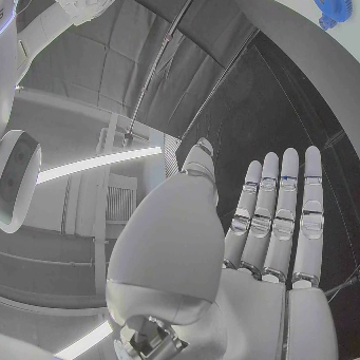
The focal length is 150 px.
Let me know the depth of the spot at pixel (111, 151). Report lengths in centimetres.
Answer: 217.3 centimetres or so.
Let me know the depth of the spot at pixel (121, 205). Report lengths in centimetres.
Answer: 187.4 centimetres or so.
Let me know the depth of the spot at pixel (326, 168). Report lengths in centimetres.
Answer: 39.4 centimetres or so.
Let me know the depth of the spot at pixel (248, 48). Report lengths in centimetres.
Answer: 71.6 centimetres or so.
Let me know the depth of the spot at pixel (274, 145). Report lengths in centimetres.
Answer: 58.8 centimetres or so.
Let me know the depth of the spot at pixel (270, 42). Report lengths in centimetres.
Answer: 57.9 centimetres or so.
